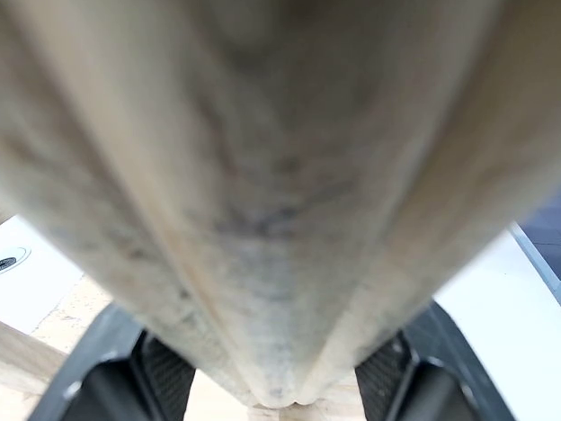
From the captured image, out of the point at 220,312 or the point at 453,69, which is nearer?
the point at 453,69

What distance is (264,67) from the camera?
0.030m

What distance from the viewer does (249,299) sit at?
50mm

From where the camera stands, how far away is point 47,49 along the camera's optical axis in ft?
0.103

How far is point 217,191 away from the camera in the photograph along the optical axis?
0.037 meters

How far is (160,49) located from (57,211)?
0.090 ft

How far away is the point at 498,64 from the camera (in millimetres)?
31

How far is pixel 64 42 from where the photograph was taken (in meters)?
0.031

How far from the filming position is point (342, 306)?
0.053 m

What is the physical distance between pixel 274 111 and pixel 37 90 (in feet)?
0.093

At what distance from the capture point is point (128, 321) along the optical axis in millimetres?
57

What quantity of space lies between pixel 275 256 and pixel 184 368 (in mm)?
46

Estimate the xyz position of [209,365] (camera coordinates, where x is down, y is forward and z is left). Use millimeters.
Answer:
(39, 66, 17)

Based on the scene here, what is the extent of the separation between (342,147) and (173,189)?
0.077ft

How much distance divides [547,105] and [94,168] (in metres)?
0.057

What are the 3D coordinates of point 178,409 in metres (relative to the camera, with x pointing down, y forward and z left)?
(0.051, 0.067, 0.026)

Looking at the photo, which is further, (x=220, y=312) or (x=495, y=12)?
(x=220, y=312)

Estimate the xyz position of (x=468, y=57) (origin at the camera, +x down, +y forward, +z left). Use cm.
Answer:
(-1.7, 3.1, -2.1)

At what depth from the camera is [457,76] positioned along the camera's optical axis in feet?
0.103

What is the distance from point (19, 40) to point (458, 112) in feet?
0.170
